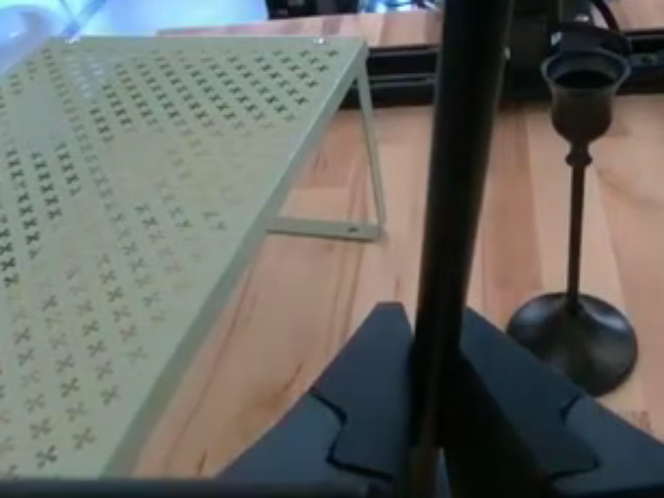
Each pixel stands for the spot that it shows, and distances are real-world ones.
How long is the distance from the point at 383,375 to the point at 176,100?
32.4cm

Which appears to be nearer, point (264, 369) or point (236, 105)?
point (236, 105)

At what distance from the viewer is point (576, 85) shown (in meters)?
0.28

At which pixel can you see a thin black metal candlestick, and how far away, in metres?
(470, 105), 0.069 metres

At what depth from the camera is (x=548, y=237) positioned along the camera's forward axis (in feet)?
1.51

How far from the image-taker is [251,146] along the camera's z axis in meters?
0.33

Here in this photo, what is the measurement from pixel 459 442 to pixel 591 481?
1.25 inches

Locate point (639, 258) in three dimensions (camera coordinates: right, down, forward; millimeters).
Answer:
(192, 6, 430)

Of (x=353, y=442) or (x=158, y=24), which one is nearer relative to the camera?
(x=353, y=442)

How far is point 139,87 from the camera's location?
1.293 ft

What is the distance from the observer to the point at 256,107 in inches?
14.08

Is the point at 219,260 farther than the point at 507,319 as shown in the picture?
No

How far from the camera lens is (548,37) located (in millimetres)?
546

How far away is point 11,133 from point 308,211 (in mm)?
214

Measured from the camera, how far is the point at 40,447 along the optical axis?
22.5 cm

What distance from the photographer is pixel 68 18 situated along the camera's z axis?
10.304ft

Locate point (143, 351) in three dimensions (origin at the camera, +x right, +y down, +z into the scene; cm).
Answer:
(-6.5, 3.5, 24.6)

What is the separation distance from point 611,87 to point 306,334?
0.24 metres
